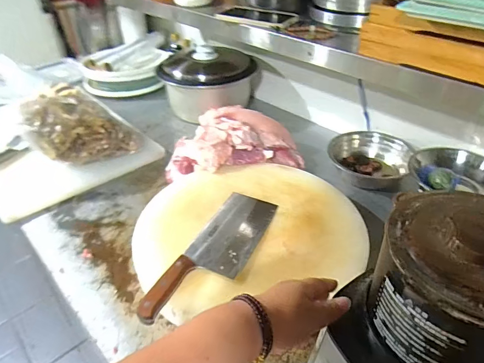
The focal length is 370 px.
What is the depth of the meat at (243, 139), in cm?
90.3
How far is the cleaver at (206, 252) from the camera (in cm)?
62.7
